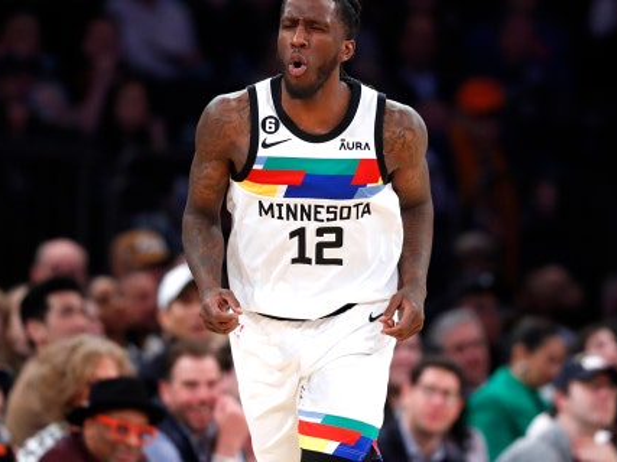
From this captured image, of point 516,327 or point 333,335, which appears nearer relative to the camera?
point 333,335

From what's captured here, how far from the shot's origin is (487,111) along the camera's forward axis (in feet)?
101

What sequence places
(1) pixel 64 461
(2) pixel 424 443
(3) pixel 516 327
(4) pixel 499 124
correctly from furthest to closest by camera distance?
(4) pixel 499 124
(3) pixel 516 327
(2) pixel 424 443
(1) pixel 64 461

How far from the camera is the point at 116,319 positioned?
23.2 metres

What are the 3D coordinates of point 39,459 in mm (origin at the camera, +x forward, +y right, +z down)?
(17458, -1228, 1046)

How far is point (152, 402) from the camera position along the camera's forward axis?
707 inches

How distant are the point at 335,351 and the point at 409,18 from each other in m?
18.1

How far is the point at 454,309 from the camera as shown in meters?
27.6

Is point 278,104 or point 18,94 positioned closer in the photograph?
point 278,104

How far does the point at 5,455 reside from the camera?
18179mm

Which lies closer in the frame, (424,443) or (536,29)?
(424,443)

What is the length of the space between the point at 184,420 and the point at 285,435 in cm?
509

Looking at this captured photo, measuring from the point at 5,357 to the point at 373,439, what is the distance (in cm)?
787

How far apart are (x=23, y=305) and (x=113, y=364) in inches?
105

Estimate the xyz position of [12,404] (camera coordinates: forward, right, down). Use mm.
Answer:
(18989, -1472, 865)

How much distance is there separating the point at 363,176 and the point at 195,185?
0.66 metres

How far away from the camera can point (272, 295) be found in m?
14.3

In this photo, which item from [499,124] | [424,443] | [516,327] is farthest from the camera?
[499,124]

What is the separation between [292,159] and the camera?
14.0 meters

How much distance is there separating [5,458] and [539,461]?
3653 millimetres

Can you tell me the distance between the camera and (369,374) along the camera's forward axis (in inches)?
558

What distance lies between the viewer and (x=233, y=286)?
14.6 m

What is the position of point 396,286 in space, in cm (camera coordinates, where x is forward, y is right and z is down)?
(1457, 34, 21)
